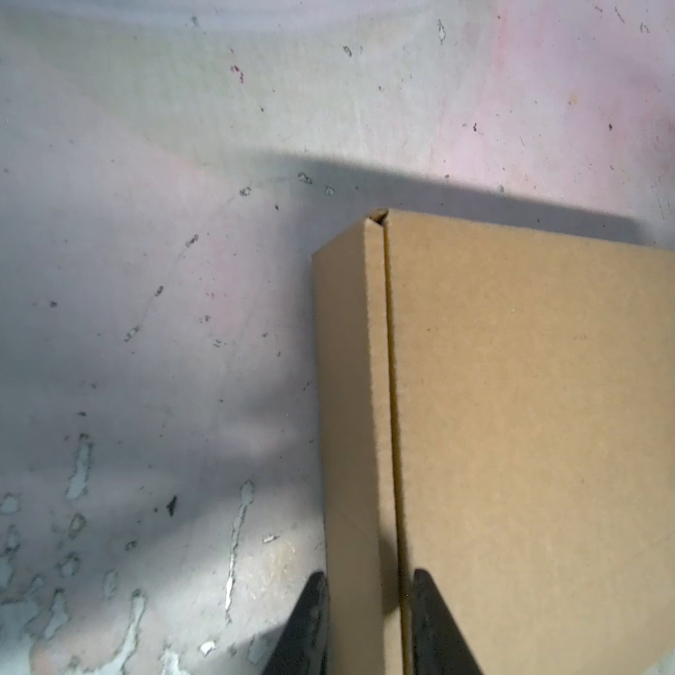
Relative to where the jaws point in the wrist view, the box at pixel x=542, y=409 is 1.9 centimeters up.
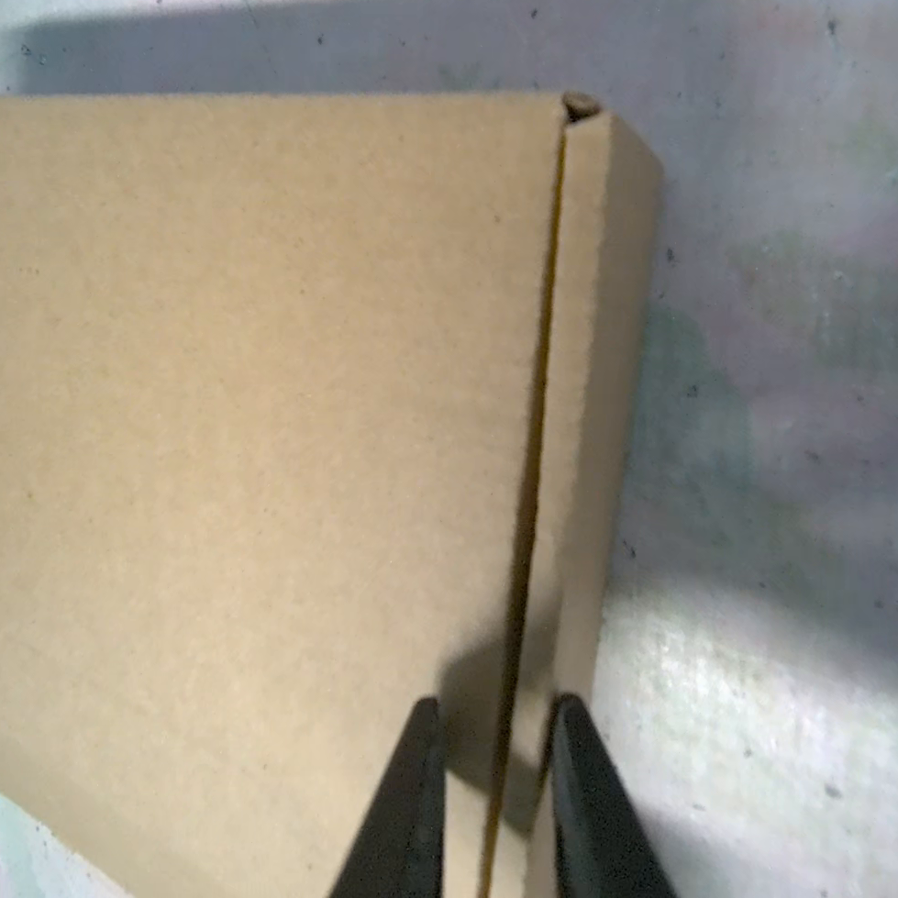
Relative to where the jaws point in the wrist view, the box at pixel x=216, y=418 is 3.0 centimeters up.
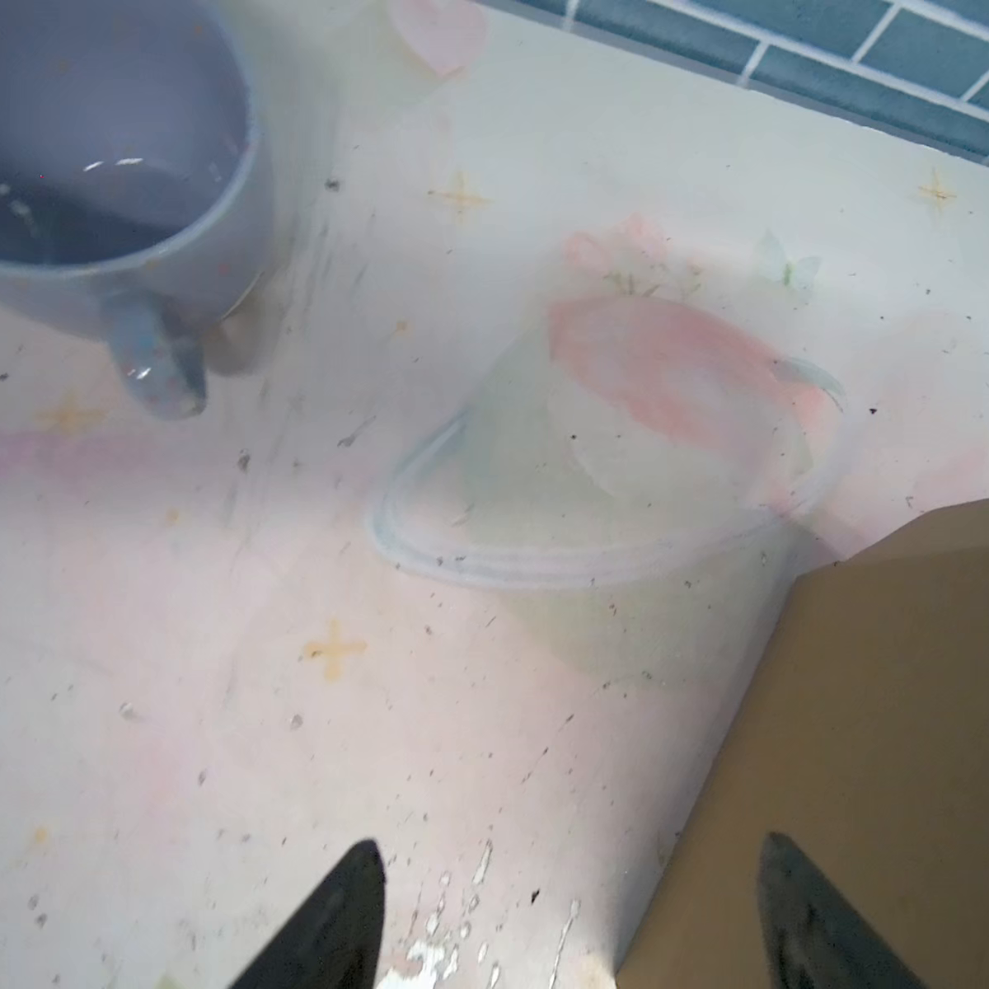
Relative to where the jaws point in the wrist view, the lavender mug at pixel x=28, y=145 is 11.9 centimeters up.
